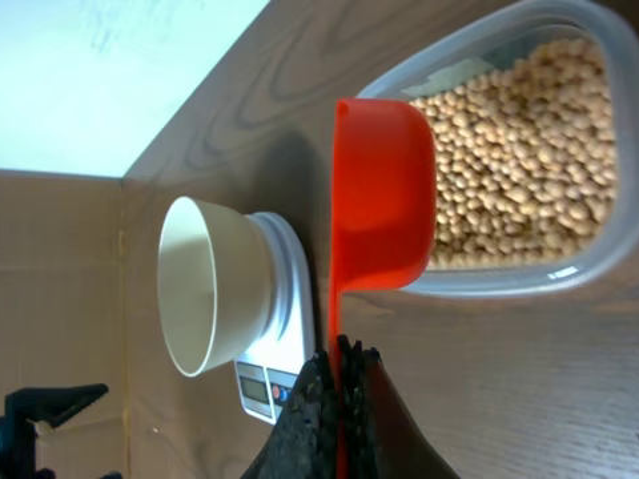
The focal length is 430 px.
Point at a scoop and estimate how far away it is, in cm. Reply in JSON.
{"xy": [382, 164], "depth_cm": 10.1}
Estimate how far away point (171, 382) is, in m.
0.780
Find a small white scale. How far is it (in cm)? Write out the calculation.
Position in the image: (270, 363)
Endpoints: (268, 420), (286, 223)
Size in pixels = √((286 - 268)² + (420 - 223)²) = 198 px
True size ≈ 21.3 cm
Depth = focal length × true size / size in pixels = 430 × 21.3 / 198 = 46.3 cm
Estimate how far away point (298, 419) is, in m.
0.072
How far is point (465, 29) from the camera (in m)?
0.192
